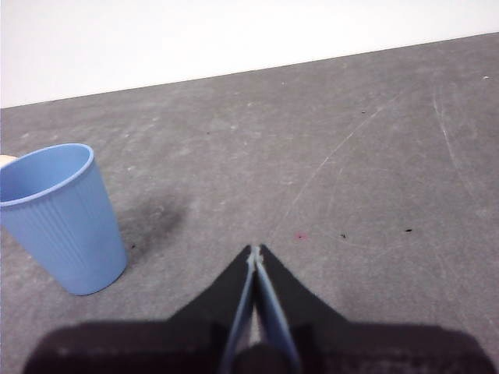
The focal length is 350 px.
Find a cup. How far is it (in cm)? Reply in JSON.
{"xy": [59, 217], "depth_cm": 23.1}
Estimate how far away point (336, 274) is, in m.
0.26
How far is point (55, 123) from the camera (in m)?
0.66
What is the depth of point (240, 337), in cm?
7.4
